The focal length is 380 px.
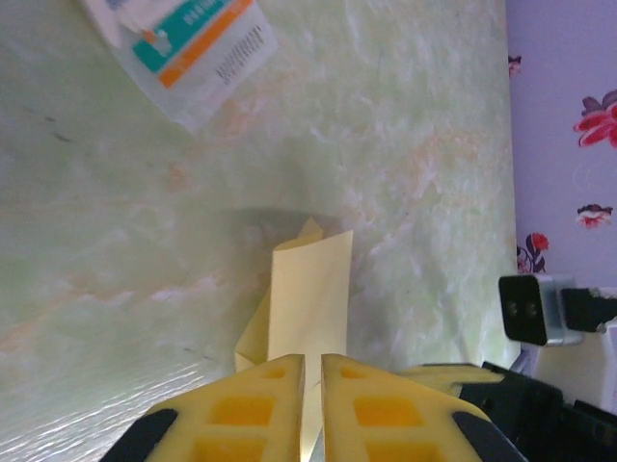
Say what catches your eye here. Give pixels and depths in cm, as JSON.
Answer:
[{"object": "paper", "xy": [308, 289], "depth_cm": 23.5}]

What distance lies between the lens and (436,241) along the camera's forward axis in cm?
39.1

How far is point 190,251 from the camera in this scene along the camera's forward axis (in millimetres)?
192

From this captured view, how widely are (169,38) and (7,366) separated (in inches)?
6.03

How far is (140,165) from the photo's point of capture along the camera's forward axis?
0.173 m

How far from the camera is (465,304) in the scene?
44.8 cm

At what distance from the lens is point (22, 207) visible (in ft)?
0.464

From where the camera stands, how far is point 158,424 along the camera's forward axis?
0.198ft

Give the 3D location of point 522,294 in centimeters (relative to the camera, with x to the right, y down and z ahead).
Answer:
(12.7, 3.8, 22.4)

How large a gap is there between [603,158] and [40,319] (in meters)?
0.678

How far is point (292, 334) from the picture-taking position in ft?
0.737

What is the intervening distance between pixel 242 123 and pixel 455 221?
298mm

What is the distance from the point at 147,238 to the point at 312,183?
0.117m

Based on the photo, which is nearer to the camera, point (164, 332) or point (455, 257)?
point (164, 332)

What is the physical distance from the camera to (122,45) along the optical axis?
162 millimetres

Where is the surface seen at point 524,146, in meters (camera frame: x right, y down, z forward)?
(0.352, -0.137, 0.611)

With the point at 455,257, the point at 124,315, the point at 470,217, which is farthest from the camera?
the point at 470,217
